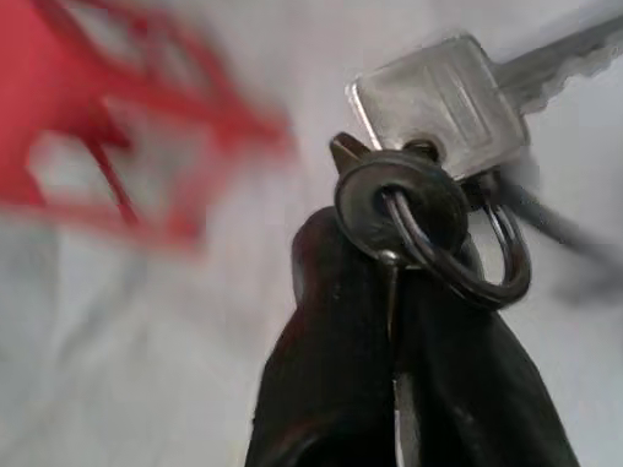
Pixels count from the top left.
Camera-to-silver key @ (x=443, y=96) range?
91 millimeters

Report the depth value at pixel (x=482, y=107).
88 millimeters

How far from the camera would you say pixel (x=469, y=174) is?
84 millimeters

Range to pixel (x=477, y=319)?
66 millimeters

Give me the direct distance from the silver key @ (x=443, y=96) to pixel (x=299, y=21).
892 millimeters

